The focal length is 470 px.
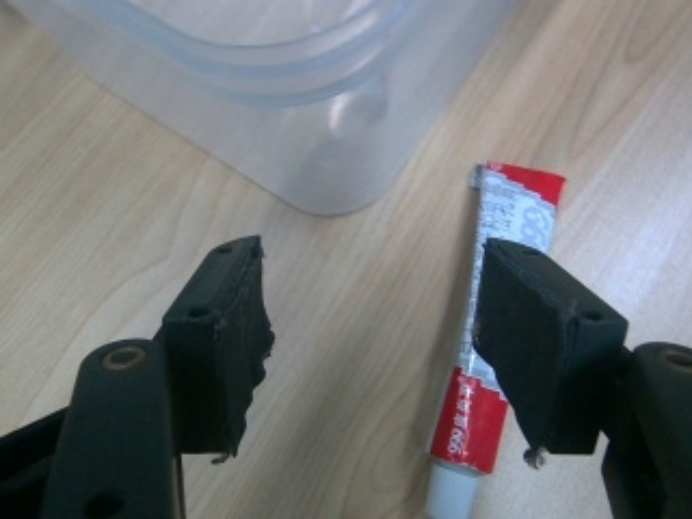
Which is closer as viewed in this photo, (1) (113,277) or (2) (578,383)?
(2) (578,383)

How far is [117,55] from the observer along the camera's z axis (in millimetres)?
222

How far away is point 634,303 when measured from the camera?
0.173m

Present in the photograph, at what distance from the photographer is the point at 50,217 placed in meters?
0.206

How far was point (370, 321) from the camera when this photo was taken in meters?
0.181

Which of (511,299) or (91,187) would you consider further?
(91,187)

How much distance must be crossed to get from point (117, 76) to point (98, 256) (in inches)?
3.48

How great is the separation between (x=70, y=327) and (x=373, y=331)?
127 mm

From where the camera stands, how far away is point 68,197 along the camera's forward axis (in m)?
0.208

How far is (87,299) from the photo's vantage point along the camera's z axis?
19.5 centimetres

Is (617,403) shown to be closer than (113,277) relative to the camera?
Yes

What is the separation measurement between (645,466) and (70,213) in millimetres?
222

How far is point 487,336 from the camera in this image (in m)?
0.103

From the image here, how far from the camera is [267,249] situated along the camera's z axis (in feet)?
0.631

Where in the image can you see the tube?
(502, 228)

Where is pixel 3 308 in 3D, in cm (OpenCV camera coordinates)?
(-15.0, 2.1, 19.7)

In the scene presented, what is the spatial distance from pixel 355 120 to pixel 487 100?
0.183ft

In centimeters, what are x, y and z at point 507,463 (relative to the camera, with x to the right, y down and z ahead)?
(5.6, 7.1, 16.4)
